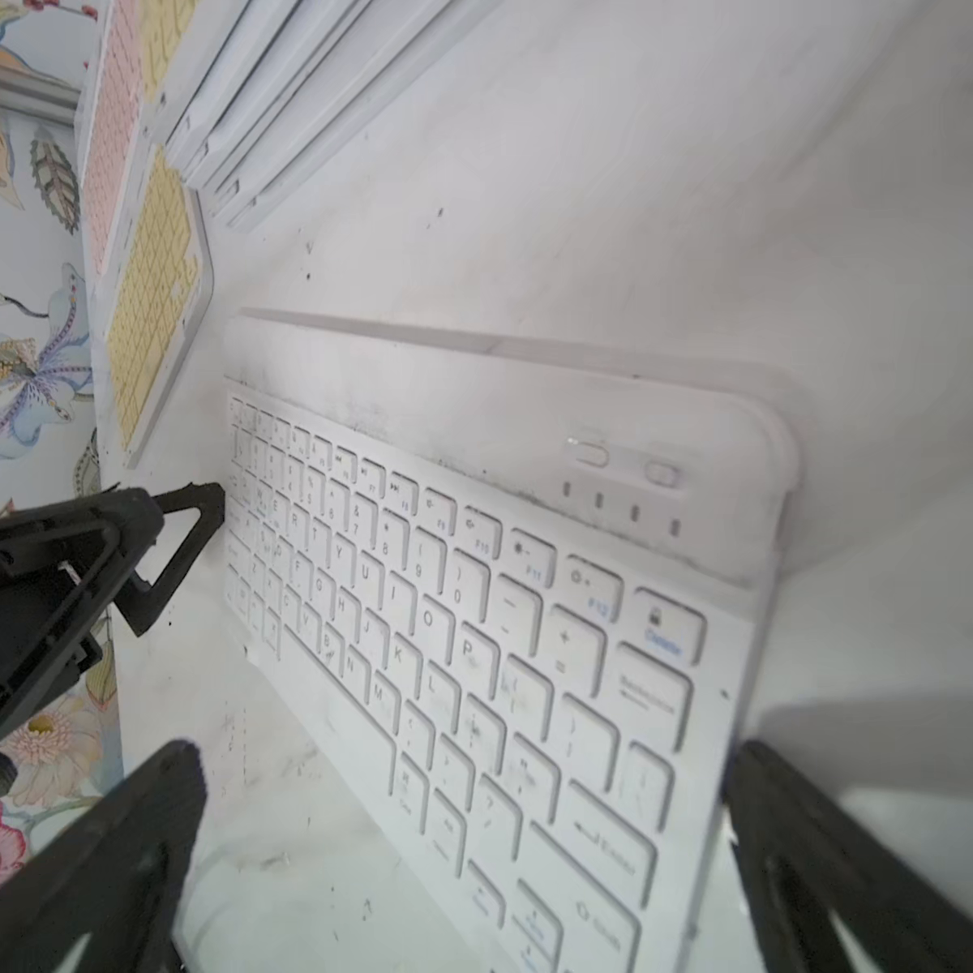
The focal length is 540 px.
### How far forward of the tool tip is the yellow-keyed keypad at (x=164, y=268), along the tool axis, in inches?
11 in in the pointing direction.

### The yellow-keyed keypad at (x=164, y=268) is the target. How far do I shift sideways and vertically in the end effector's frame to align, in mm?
Go 185 mm left and 41 mm up.

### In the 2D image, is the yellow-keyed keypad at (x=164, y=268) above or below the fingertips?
The yellow-keyed keypad at (x=164, y=268) appears above the fingertips in the 2D image.

